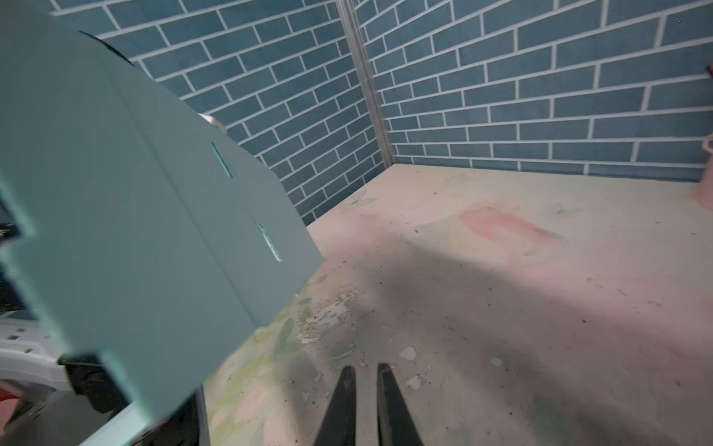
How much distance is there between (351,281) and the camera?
477 mm

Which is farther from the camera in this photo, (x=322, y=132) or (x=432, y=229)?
(x=322, y=132)

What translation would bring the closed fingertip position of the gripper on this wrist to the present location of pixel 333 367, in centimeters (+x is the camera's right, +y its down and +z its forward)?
(-3.9, 12.3, 25.2)

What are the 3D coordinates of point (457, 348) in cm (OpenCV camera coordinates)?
(11.6, 13.2, 30.8)

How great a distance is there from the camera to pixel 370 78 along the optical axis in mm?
798

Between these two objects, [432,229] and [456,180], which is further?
[456,180]

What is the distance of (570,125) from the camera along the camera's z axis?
1.577ft

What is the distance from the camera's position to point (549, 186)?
48.8 centimetres

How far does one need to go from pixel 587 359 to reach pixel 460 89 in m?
0.565

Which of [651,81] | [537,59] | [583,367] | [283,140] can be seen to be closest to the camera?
[583,367]

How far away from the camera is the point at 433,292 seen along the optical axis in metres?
0.388

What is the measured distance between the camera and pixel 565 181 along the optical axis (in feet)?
1.578

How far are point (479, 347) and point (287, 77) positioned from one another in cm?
72.4

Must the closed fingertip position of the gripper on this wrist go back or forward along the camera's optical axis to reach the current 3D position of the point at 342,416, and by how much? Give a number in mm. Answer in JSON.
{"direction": "back", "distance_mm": 26}

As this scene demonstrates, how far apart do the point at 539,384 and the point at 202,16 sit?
0.834m

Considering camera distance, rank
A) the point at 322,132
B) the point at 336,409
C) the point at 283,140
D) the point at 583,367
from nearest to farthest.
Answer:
1. the point at 336,409
2. the point at 583,367
3. the point at 283,140
4. the point at 322,132

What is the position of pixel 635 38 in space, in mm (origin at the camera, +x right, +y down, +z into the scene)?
(399, -268, 368)

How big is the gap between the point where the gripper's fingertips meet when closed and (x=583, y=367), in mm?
281

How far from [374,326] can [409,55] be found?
644 mm

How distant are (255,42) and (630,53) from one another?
72.6 centimetres

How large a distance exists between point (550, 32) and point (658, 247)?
0.362 metres

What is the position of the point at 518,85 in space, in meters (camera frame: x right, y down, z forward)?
(0.316, -0.281, 0.510)

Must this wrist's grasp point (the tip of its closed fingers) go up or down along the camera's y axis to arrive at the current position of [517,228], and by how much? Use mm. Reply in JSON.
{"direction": "up", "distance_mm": 58}

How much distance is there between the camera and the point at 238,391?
0.372 m

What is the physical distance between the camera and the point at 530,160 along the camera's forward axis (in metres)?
0.572

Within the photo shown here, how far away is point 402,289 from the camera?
41.4 cm

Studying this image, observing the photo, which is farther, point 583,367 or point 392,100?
point 392,100
